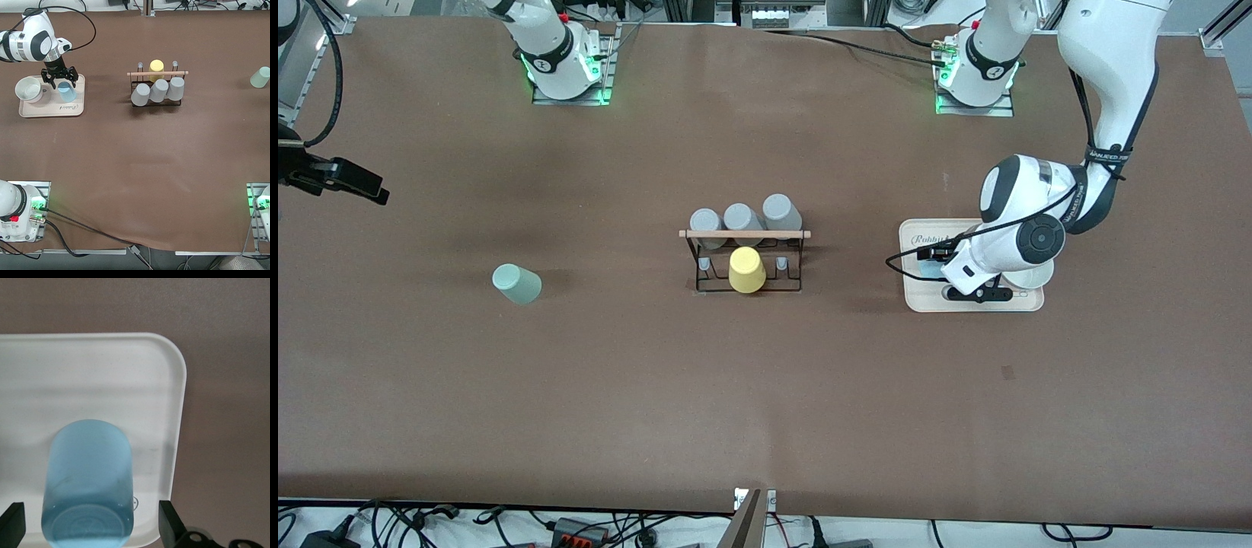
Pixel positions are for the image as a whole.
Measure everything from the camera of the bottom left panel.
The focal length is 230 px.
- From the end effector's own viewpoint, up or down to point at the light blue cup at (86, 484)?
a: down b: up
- b
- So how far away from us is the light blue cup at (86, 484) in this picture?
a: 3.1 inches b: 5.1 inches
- b
